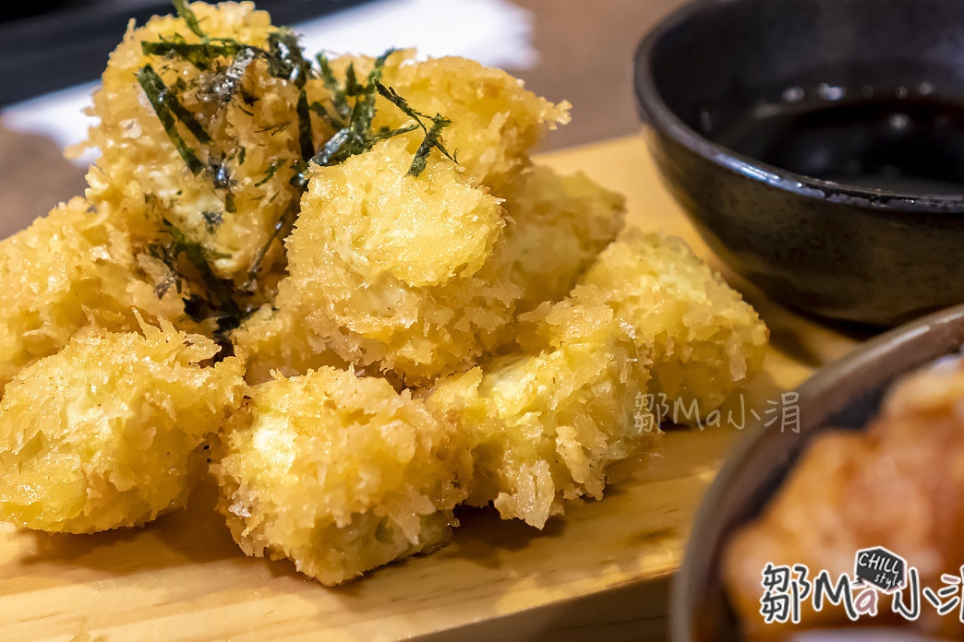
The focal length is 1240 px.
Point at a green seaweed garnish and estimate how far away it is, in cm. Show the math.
Position in the image: (429, 131)
Endpoints: (381, 83), (453, 162)
Size in pixels = √((453 - 381)² + (162 - 83)²) = 107 px
Actual size ≈ 1.7 cm
Depth = focal length × actual size / size in pixels = 1240 × 1.7 / 107 = 19.7 cm
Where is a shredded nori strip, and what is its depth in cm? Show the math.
Position in the image: (167, 114)
Endpoints: (142, 65), (197, 174)
Size in pixels = √((197 - 142)² + (174 - 65)²) = 122 px
Actual size ≈ 2.1 cm
Depth = focal length × actual size / size in pixels = 1240 × 2.1 / 122 = 21.3 cm
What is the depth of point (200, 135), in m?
0.21
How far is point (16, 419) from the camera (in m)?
0.20
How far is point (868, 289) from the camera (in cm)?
22.3
